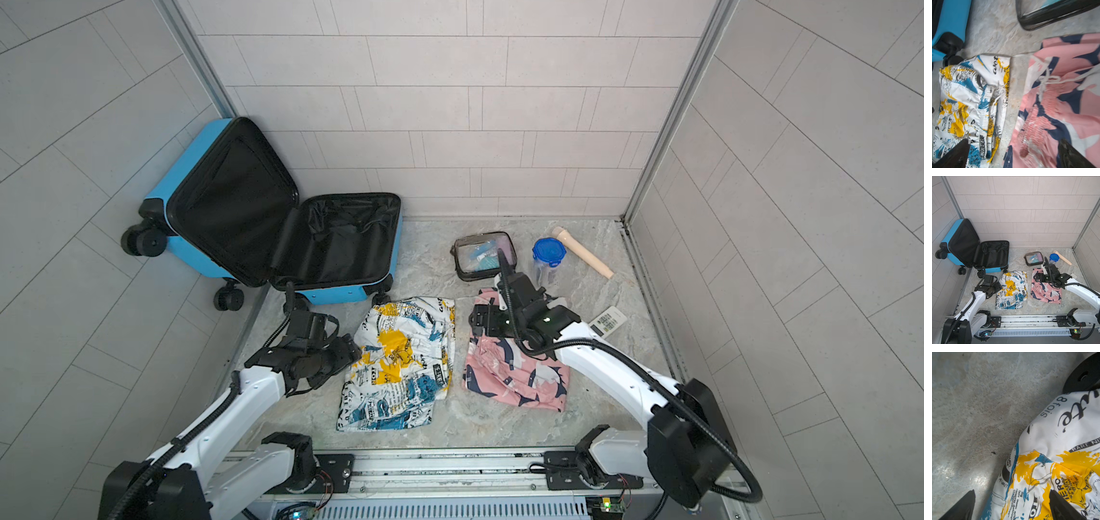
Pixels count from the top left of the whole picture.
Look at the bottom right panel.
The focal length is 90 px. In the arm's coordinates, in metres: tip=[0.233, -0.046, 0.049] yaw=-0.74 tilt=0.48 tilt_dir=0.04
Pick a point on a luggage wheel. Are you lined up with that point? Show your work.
Luggage wheel: at (1093, 370)
Where the gripper would land: (1006, 484)
Gap right in the image ≈ 0.104 m
Gap up in the image ≈ 0.125 m
Image right, in the arm's axes = (cos(yaw), sin(yaw)) = (cos(-0.74), sin(-0.74)) = (0.738, -0.674)
Image up, in the arm's axes = (-sin(yaw), cos(yaw)) = (0.674, 0.738)
Move = gap right × image right + gap up × image up = 0.104 × (0.738, -0.674) + 0.125 × (0.674, 0.738) = (0.161, 0.022) m
New position = tip + move = (0.233, -0.046) + (0.161, 0.022) = (0.394, -0.024) m
Length of the move = √(0.161² + 0.022²) = 0.162 m
Lined up (within 0.02 m)? 0.162 ≥ 0.02, so no
